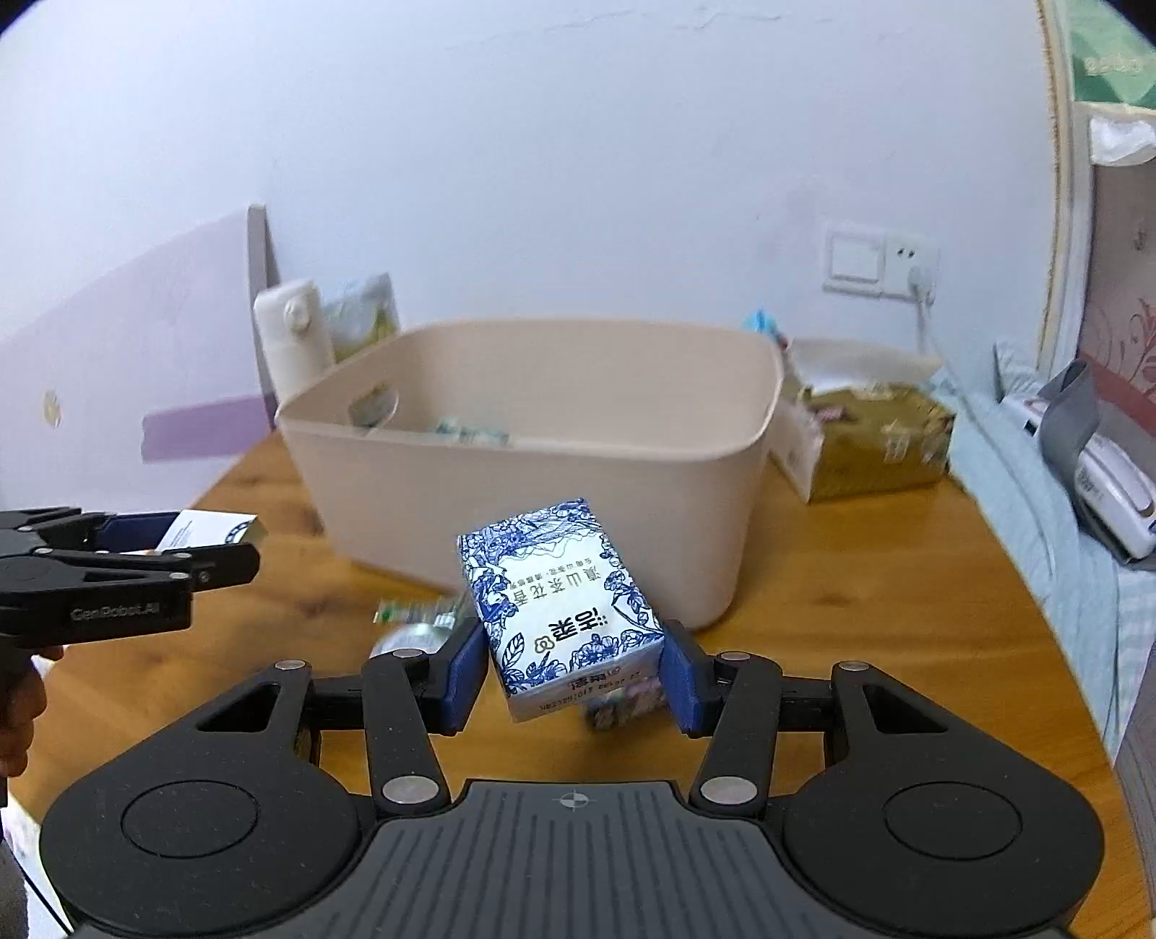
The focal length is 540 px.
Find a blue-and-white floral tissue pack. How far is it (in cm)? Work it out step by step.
Location: (571, 627)
Opposite edges: (487, 629), (633, 580)
Apparent span = √((633 − 487)² + (629 − 580)²) = 154 px
Real span ≈ 3.8 cm
Depth = focal length × real span ÷ apparent span = 540 × 3.8 ÷ 154 = 13.3 cm
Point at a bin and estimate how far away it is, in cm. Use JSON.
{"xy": [648, 422], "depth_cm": 41.0}
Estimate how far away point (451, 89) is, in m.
0.517
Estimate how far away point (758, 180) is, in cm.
53.9
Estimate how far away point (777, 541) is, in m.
0.340
